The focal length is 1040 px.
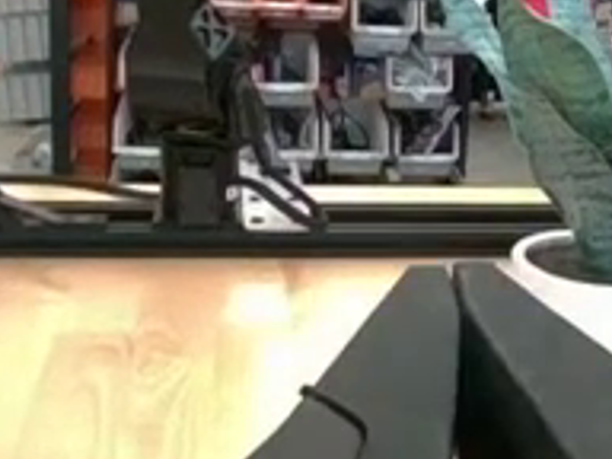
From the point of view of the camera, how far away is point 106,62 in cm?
272.0

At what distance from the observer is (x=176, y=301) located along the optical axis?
2.225 ft

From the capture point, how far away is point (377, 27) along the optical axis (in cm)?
231.4

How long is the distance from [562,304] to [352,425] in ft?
1.546

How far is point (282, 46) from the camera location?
2410 millimetres

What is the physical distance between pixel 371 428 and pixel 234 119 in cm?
67.4

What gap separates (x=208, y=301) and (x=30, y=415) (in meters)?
0.172

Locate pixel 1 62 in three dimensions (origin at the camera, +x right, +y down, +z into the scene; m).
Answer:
(-0.828, -0.460, 2.818)

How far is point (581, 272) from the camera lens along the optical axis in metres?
0.545

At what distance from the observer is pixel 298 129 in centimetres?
244.6

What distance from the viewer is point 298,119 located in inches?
96.18

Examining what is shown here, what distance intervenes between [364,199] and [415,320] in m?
0.753

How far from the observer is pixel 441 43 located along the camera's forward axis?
230.4cm

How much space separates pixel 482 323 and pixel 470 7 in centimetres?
49.0

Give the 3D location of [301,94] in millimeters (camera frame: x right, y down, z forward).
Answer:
(-9, -318, 2390)

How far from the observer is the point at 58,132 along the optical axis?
274.4 centimetres

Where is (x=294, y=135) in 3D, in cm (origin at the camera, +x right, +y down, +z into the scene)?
(-2.4, -22.7, 245.5)
